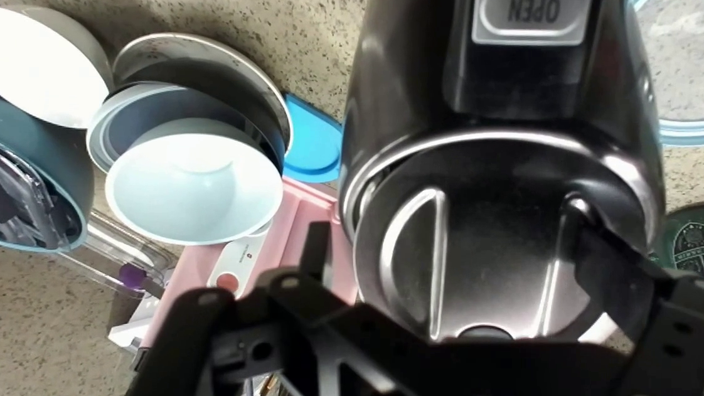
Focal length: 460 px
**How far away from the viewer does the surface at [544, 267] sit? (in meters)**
~0.164m

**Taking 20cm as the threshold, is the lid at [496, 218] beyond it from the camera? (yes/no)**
no

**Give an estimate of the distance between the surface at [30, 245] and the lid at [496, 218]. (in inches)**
~22.0in

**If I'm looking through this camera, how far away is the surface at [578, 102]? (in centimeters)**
~14.7cm

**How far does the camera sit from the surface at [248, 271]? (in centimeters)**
~47.0cm

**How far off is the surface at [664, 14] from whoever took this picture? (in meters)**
~0.327m

